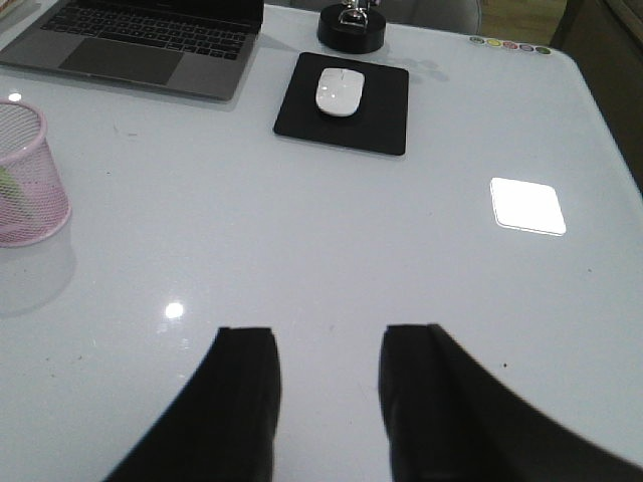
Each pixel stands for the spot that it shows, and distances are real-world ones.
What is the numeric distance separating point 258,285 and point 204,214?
105 mm

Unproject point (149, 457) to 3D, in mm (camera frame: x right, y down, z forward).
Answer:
(-24, 32, 71)

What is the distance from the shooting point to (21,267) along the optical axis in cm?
43.6

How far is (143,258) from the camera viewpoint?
1.500 feet

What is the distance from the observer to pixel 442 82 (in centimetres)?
72.9

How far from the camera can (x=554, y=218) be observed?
0.556 meters

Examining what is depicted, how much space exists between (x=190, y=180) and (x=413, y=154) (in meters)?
0.268

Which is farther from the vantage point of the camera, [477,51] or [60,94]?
[477,51]

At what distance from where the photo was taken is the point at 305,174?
56.1 cm

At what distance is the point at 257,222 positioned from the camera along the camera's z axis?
504 mm

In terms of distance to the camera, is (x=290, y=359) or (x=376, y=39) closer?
(x=290, y=359)

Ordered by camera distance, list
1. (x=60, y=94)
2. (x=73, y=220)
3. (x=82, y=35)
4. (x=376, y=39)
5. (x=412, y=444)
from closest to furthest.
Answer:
(x=412, y=444) < (x=73, y=220) < (x=60, y=94) < (x=82, y=35) < (x=376, y=39)

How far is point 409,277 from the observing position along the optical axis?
1.562 feet

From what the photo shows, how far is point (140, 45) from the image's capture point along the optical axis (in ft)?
2.247

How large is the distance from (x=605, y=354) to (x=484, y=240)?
150 mm

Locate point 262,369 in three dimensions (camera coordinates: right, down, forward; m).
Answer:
(-0.010, 0.026, 0.093)

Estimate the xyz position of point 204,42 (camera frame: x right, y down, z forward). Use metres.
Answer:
(-0.163, -0.267, 0.711)

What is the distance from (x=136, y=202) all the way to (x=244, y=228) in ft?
0.375

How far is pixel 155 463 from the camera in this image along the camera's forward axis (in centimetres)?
7.0

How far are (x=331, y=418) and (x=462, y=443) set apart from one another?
0.319 metres

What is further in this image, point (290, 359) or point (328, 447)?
point (290, 359)

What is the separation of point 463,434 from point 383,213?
45.7cm

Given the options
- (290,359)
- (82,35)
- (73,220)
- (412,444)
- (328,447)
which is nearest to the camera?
(412,444)
